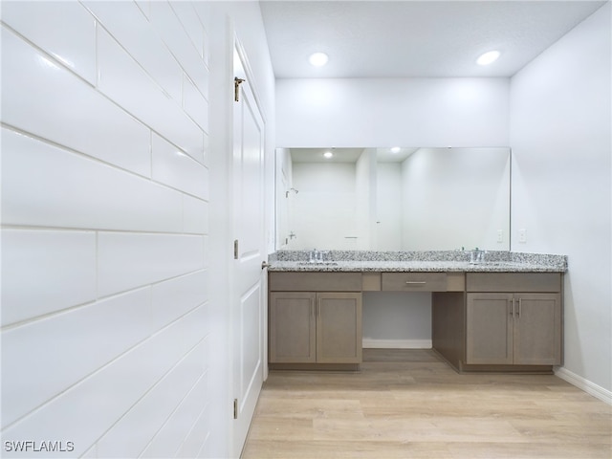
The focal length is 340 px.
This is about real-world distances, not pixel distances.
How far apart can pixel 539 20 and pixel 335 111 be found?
5.30 ft

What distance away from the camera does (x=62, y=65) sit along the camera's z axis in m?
0.44

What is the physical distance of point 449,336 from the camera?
2.85 m

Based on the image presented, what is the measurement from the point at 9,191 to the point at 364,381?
8.32 ft

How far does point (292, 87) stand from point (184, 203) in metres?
2.59

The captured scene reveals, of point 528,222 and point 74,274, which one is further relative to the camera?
point 528,222

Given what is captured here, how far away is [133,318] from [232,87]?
1.03 meters

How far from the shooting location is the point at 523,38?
2.54 m

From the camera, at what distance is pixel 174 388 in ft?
2.68

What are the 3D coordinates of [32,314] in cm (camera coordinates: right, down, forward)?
(-31, 10, 38)

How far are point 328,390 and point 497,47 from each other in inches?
114

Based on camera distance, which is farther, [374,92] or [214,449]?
[374,92]

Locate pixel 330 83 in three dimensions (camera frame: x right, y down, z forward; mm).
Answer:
(228, -1362, 3152)

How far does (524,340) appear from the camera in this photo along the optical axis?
8.49ft

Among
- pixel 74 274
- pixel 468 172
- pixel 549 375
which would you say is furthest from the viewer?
pixel 468 172

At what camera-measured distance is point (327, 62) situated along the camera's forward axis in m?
2.87

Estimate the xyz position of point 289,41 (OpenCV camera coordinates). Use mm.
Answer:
(-127, -1429, 2566)

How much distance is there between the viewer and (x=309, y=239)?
10.3 ft

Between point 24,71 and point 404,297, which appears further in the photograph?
point 404,297

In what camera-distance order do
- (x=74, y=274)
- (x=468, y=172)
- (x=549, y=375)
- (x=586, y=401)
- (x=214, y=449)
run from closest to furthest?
1. (x=74, y=274)
2. (x=214, y=449)
3. (x=586, y=401)
4. (x=549, y=375)
5. (x=468, y=172)

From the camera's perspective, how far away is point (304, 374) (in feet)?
8.56

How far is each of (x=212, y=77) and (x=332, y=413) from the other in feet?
6.18

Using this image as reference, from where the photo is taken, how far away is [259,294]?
7.25 feet
